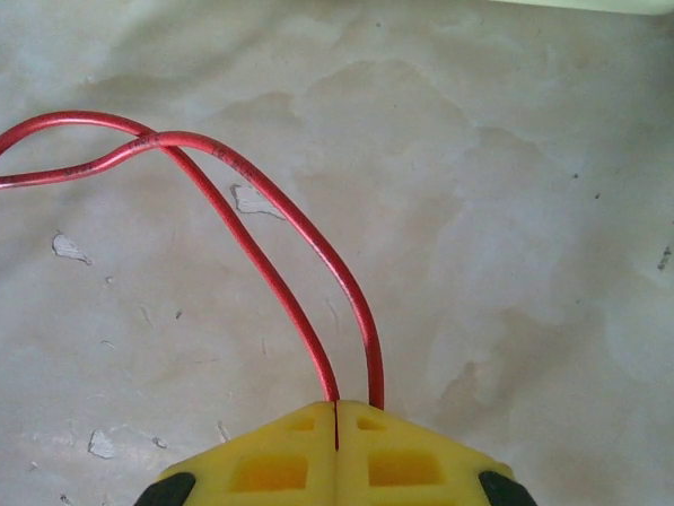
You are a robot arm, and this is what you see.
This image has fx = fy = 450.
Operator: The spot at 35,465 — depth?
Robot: Looks like 4.6 inches.
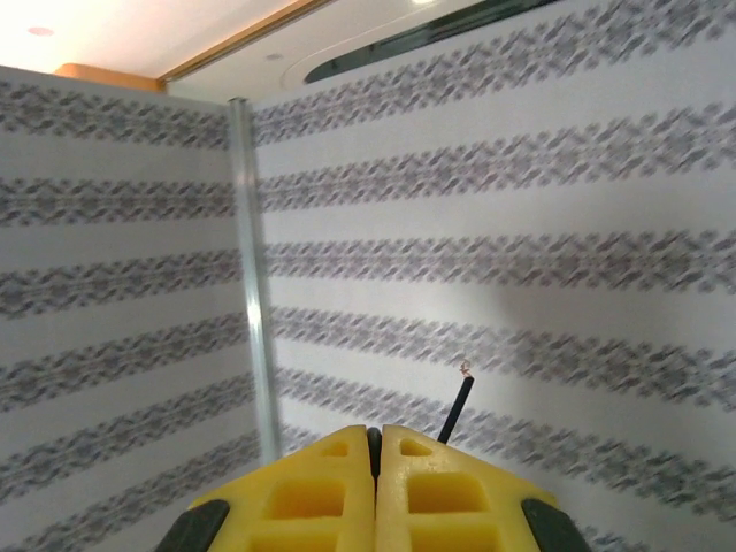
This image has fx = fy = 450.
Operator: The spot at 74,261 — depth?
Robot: Looks like 28.0 inches.
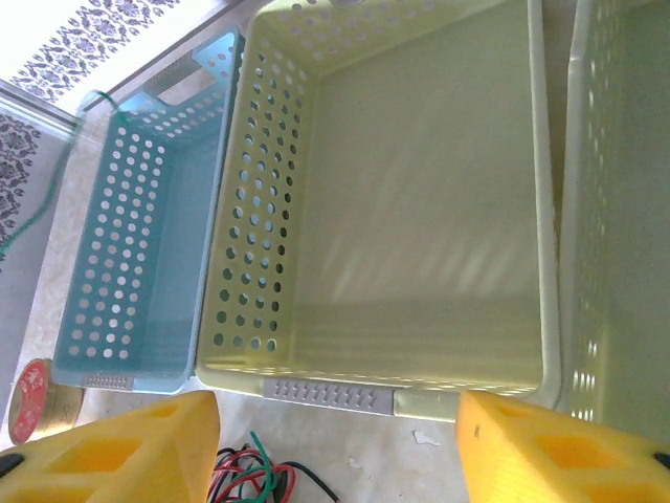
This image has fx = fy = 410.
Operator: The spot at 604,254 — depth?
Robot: Looks like 8.1 inches.
